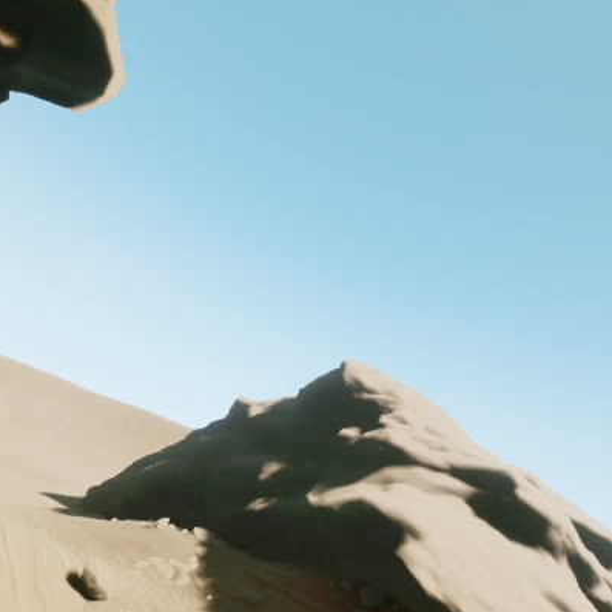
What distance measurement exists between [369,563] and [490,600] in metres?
6.57

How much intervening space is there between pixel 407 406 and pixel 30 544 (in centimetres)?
3158

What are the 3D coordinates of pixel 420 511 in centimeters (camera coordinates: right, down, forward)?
(611, 1105, 2470)

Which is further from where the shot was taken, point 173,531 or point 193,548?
point 173,531

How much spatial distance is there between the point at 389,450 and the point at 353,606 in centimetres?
1300

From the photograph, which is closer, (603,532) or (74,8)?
(74,8)

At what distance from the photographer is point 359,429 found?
1564 inches

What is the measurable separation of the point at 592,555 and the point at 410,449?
12.8 m

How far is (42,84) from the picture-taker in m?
9.54

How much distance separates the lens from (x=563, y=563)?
26.1 metres

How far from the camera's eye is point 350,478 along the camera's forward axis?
31.5 m

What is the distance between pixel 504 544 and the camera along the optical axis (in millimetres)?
25151

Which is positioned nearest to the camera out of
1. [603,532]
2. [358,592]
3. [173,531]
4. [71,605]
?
[71,605]

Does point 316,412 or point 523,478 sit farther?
point 316,412

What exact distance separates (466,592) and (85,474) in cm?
6897

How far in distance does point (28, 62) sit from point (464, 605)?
22.2 m

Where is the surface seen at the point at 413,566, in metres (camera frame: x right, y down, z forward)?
(4.97, 12.04, 20.88)

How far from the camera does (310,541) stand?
89.6 ft

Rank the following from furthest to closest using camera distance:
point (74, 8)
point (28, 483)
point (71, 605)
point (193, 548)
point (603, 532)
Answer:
point (28, 483), point (603, 532), point (193, 548), point (71, 605), point (74, 8)

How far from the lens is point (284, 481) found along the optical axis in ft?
112

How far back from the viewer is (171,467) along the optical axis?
3966 centimetres

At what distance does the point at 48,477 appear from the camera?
176 feet

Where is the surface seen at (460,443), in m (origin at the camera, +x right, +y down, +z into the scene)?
(12.27, 11.12, 37.50)
